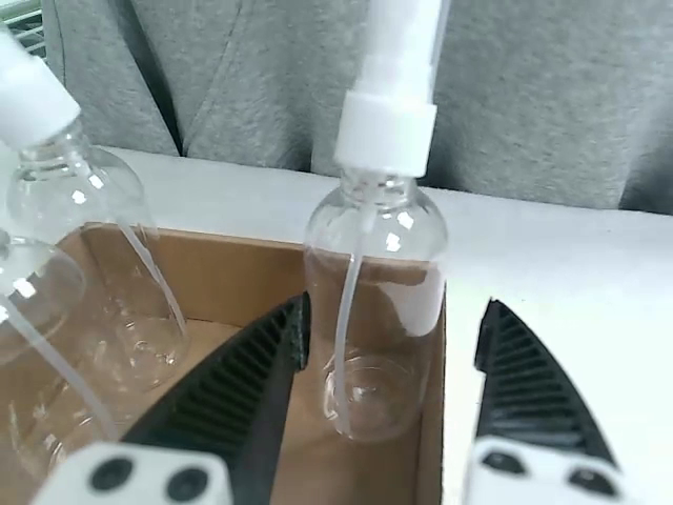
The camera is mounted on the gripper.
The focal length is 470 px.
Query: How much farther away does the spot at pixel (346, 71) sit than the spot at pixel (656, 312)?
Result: approximately 4.8 cm
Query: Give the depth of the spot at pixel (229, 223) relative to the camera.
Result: approximately 31.6 cm
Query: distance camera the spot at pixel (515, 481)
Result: approximately 7.1 cm
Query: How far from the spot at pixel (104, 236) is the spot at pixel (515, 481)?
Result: approximately 16.1 cm
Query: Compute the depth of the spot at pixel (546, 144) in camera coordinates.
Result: approximately 30.4 cm
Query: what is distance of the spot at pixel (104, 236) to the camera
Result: approximately 17.6 cm
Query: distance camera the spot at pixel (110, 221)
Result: approximately 16.8 cm
